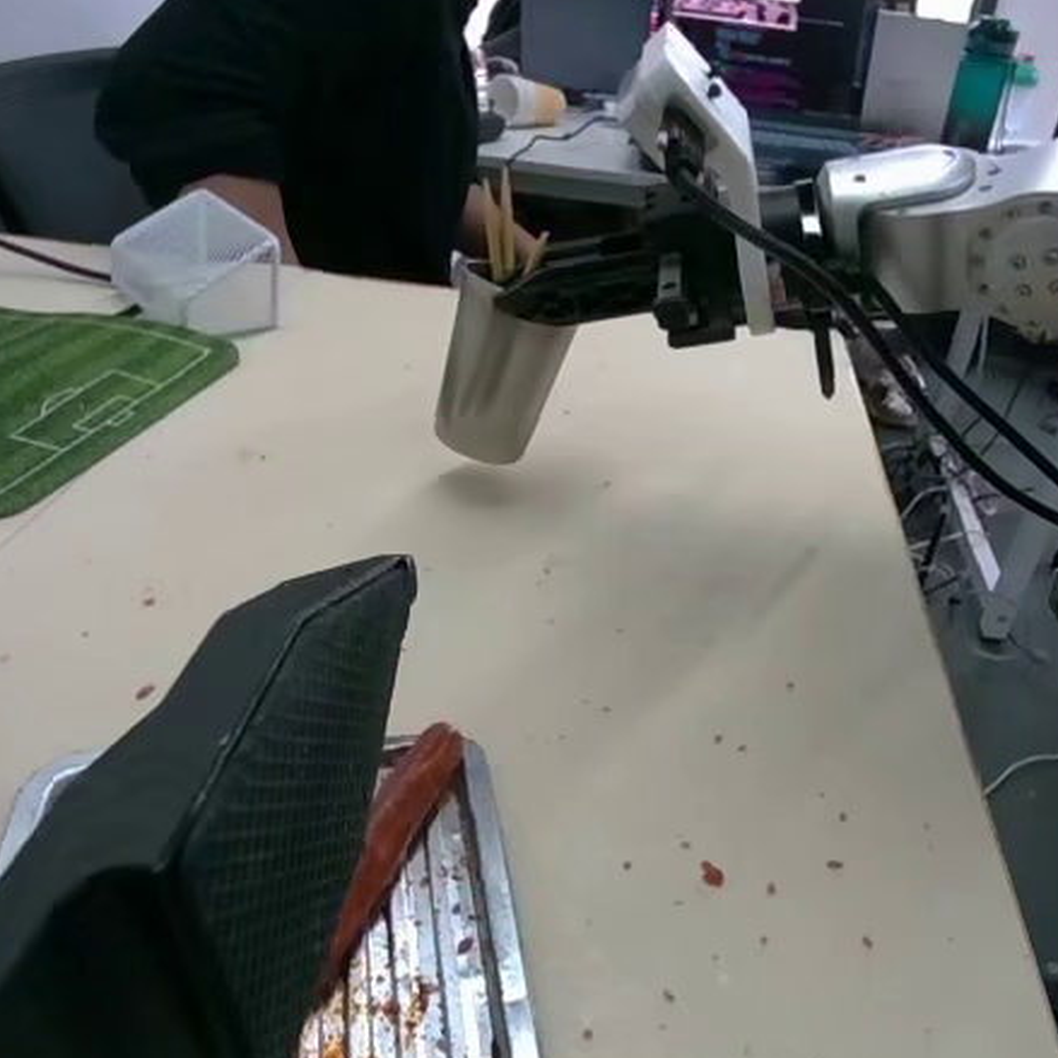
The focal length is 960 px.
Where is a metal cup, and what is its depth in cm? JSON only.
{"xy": [502, 362], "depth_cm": 44.4}
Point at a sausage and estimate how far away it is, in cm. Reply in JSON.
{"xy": [410, 791], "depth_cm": 30.2}
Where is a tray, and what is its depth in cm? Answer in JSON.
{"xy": [425, 1027], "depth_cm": 25.2}
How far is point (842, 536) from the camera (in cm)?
50.6
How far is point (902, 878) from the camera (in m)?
0.324
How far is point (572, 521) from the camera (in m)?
0.484
